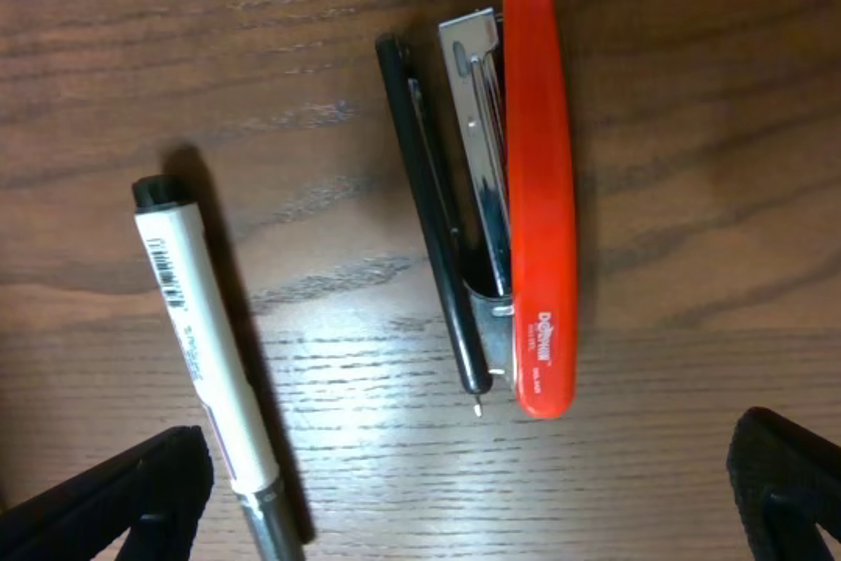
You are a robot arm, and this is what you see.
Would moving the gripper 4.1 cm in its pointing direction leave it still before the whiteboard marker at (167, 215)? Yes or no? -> yes
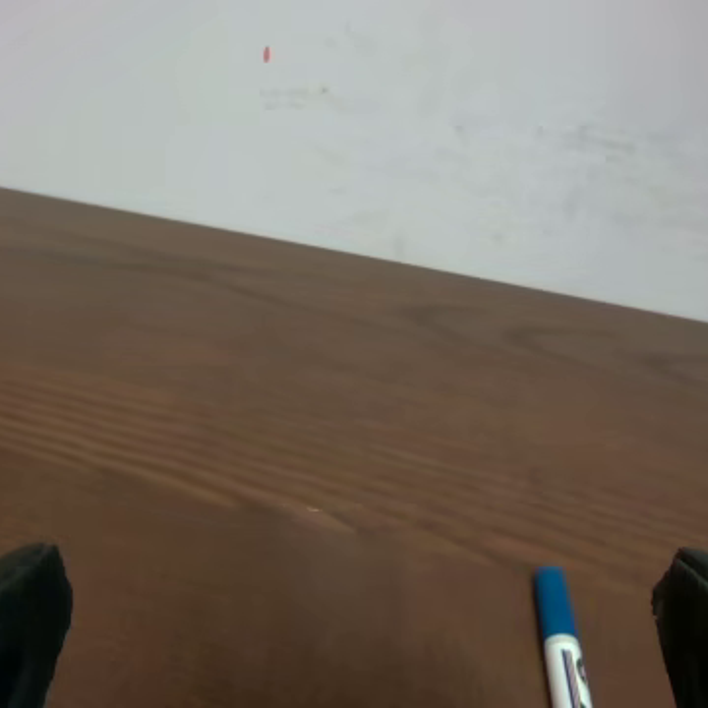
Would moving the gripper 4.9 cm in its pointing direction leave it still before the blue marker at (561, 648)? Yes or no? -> yes
